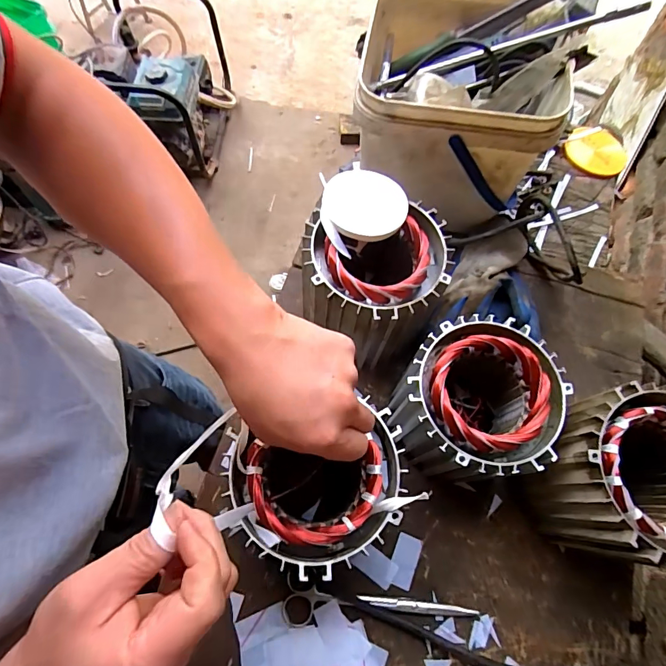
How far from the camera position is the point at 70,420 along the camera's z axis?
0.30 meters

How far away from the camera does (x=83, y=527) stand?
0.970ft

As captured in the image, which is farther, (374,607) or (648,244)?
(648,244)

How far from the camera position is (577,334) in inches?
20.63

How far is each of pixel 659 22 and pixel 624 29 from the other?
1066mm

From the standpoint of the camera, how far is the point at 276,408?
0.841ft

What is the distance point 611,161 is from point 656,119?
0.43 meters

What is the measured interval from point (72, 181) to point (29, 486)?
196 mm

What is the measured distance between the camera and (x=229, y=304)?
255mm

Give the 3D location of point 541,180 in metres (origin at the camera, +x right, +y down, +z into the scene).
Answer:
(0.295, -0.216, 0.594)

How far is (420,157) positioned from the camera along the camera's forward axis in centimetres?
45.2

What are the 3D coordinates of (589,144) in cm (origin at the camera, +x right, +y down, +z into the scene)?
(37.4, -27.4, 61.2)

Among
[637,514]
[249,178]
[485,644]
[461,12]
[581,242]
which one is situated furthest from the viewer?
[249,178]

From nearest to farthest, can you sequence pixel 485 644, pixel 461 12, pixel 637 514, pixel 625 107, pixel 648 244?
pixel 637 514, pixel 485 644, pixel 461 12, pixel 648 244, pixel 625 107

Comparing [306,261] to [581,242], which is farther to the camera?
[581,242]

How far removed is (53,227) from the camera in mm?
1455

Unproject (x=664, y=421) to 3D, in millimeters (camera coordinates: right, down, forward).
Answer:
(280, 75, 355)

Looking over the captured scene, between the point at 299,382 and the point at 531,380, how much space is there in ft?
0.77

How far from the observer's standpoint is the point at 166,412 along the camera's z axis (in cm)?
49.7

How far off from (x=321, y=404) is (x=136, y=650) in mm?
152

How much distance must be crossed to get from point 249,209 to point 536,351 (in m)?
1.43

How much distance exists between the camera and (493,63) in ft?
1.45

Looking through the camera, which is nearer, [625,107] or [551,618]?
[551,618]
